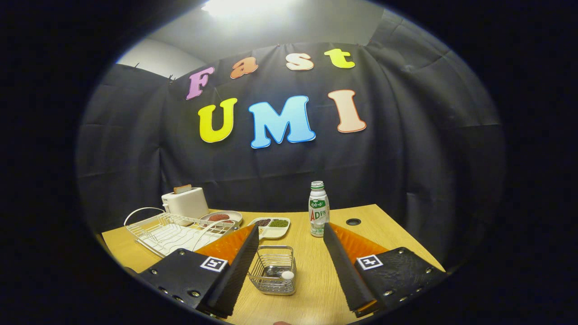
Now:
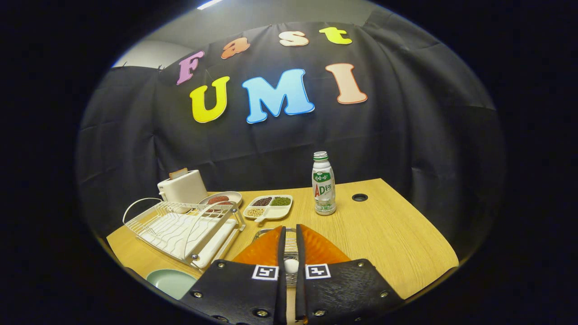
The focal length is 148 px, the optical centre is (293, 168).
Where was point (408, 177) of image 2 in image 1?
[403, 201]
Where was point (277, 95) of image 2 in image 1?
[280, 122]
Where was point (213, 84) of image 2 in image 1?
[221, 104]
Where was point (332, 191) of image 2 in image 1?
[327, 216]
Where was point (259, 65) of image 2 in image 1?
[265, 88]
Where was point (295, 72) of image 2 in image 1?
[299, 99]
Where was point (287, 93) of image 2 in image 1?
[291, 121]
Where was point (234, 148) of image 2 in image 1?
[237, 170]
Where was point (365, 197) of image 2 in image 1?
[359, 221]
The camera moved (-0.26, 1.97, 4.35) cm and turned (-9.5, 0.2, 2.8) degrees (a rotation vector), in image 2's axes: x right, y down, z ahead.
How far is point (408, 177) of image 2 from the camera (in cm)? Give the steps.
Same point in image 1: (403, 201)
Lens distortion: too large to triangulate
Depth ≈ 63.2 cm
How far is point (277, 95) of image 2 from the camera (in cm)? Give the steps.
Same point in image 1: (280, 122)
Lens distortion: too large to triangulate
Depth ≈ 66.1 cm
